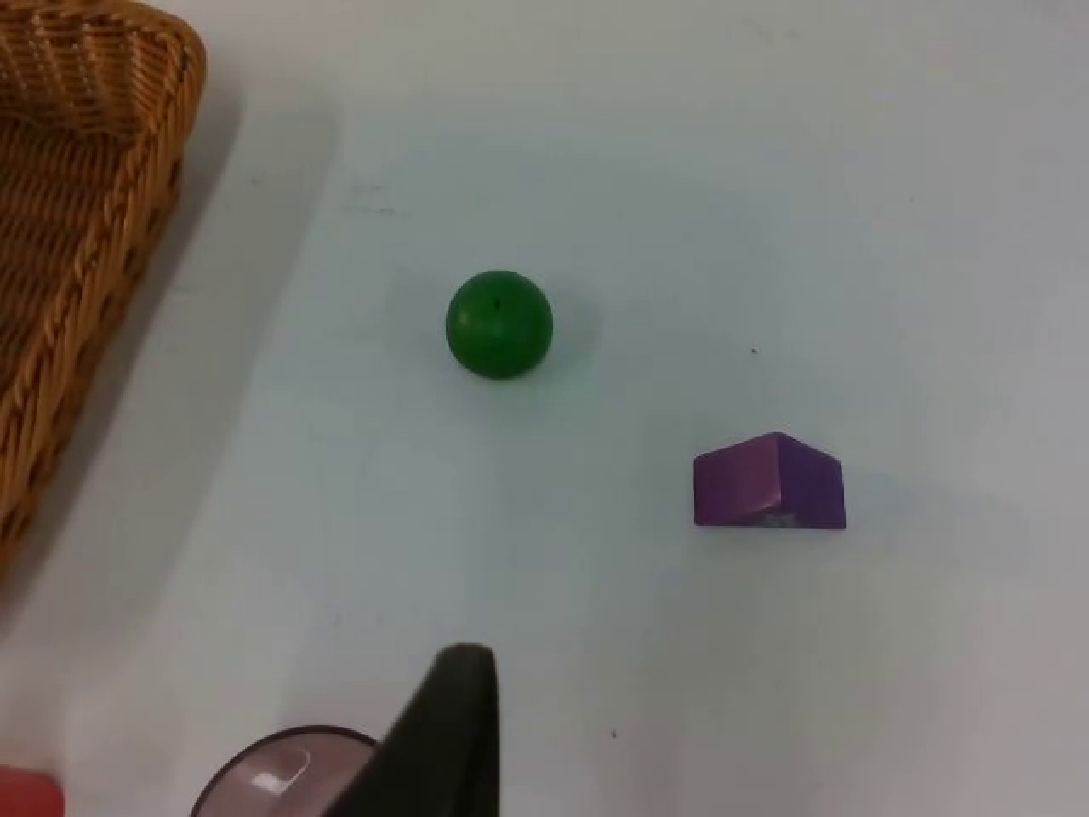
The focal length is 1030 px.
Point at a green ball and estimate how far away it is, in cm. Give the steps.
Position in the image: (497, 322)
Edge pixels: (446, 325), (553, 325)
Size in the image = 553 − 446 = 107 px
Real size ≈ 4.4 cm
Distance = focal length × real size ÷ size in the image = 1030 × 4.4 ÷ 107 = 42.4 cm
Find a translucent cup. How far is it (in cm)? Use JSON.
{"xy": [281, 773], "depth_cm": 29.7}
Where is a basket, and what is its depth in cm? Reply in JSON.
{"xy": [77, 154], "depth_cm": 48.3}
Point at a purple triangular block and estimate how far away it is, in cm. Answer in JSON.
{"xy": [766, 480], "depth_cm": 38.9}
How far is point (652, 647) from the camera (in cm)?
39.5
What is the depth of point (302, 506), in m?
0.422
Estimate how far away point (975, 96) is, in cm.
50.1
